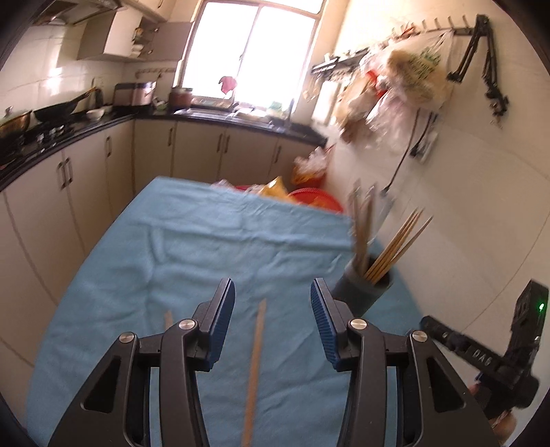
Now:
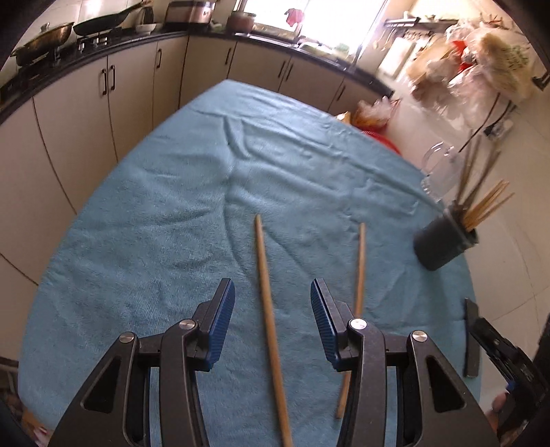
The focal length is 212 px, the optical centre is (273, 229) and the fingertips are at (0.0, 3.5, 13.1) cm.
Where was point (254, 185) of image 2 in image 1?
[168, 286]
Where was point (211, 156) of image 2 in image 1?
[136, 266]
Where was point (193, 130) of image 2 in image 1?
[124, 243]
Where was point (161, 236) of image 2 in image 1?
[107, 330]
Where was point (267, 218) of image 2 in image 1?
[177, 311]
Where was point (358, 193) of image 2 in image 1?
[262, 272]
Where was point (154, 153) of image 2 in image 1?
[97, 267]
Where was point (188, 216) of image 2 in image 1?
[122, 316]
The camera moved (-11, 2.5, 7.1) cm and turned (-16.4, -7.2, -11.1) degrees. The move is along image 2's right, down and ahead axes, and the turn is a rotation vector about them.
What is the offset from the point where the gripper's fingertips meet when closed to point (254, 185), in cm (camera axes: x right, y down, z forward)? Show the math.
Same point in image 1: (168, 286)
Lens distortion: too large to triangulate
Depth by eye: about 24.9 cm
Right of the camera = (x - centre x) * depth / focal length = (254 - 273) * 24.9 / 212 = -2.2 cm
Down from the camera = (y - centre y) * depth / focal length = (185 - 229) * 24.9 / 212 = -5.2 cm
Offset = (right, down, depth) - fingertips = (-2.2, -5.2, 24.9) - (0.0, 3.5, 13.1) = (-2.2, -8.7, 11.8) cm
Would the fingertips close on that exact spot? no
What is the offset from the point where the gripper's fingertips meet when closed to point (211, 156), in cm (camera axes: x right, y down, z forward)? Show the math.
Same point in image 1: (136, 266)
Lens distortion: too large to triangulate
Depth by eye: about 25.4 cm
Right of the camera: about -8.0 cm
Down from the camera: about -9.4 cm
Offset = (right, down, depth) - fingertips = (-8.0, -9.4, 25.4) - (0.0, 3.5, 13.1) = (-8.0, -12.9, 12.3) cm
Would the fingertips close on that exact spot? no
